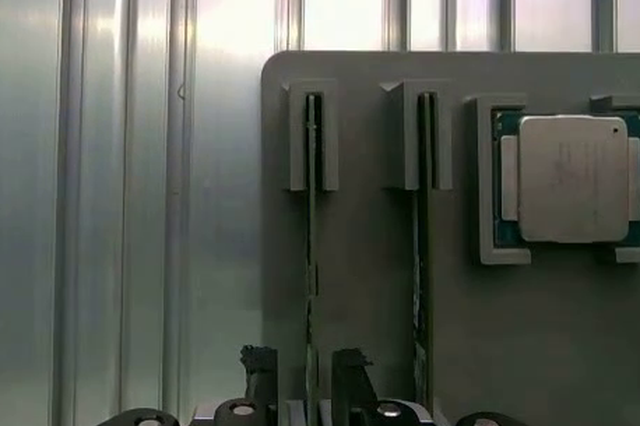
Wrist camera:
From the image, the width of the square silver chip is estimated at 3.9 cm.
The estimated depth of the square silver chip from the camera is 18.4 cm.
